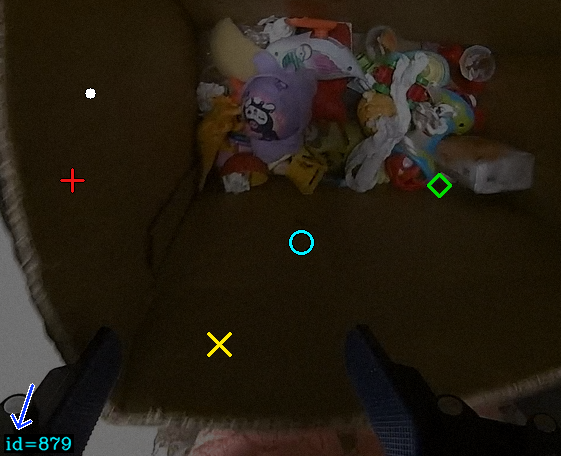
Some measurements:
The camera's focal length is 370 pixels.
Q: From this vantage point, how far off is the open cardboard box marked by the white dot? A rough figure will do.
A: It's roughly 11 centimetres from the lens.
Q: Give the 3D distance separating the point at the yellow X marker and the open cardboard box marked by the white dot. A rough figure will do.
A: Somewhere around 12 centimetres.
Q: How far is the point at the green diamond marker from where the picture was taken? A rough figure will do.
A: Approximately 40 centimetres.
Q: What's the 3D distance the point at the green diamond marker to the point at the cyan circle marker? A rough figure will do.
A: Looks like 23 centimetres.
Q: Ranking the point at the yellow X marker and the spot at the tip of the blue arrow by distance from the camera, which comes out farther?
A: I think the point at the yellow X marker.
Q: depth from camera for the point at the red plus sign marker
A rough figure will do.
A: Roughly 10 centimetres from the viewpoint.
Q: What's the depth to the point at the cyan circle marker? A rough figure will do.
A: Close to 27 centimetres.
